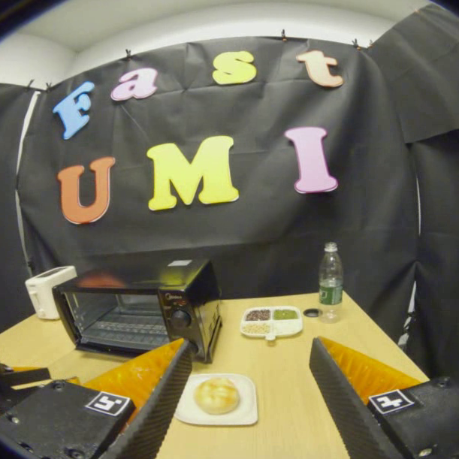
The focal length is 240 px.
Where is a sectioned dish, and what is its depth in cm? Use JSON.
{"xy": [272, 321], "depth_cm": 59.7}
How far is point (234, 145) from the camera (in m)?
0.830
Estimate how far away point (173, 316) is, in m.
0.398
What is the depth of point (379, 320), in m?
0.898
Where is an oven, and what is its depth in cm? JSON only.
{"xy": [140, 305], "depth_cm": 63.1}
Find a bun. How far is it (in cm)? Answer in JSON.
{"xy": [215, 395], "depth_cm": 28.6}
